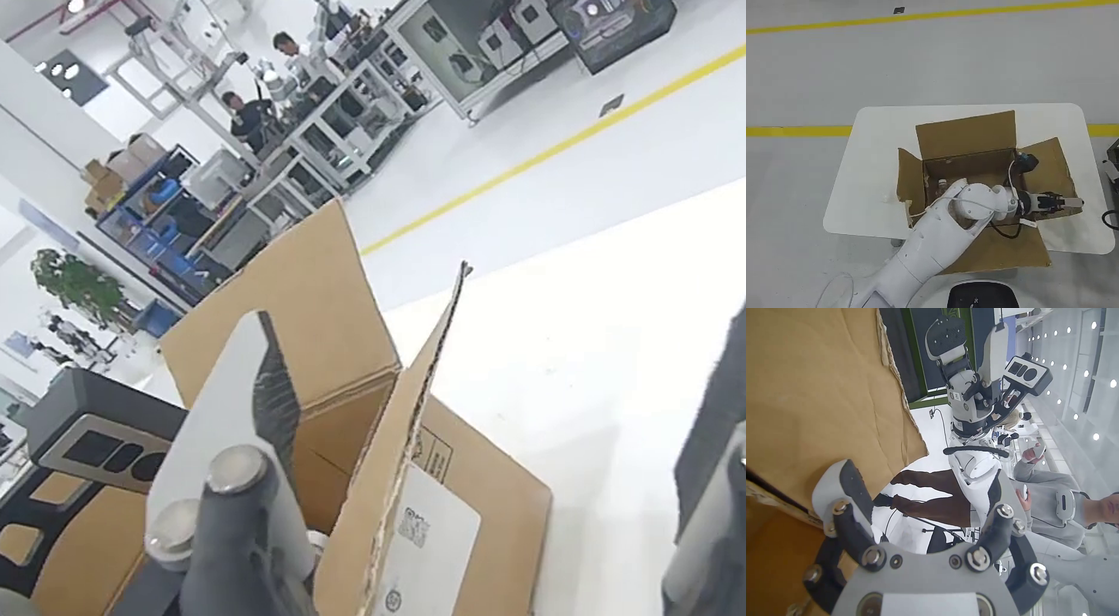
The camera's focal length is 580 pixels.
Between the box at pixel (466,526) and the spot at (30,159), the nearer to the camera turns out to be the box at pixel (466,526).
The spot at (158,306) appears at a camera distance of 533 centimetres.
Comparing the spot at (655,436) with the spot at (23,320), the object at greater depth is the spot at (23,320).
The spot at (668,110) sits 197 centimetres from the camera.
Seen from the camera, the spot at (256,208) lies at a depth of 528 centimetres.
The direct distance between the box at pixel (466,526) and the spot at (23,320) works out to 666 centimetres.
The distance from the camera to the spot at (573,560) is 36 centimetres.
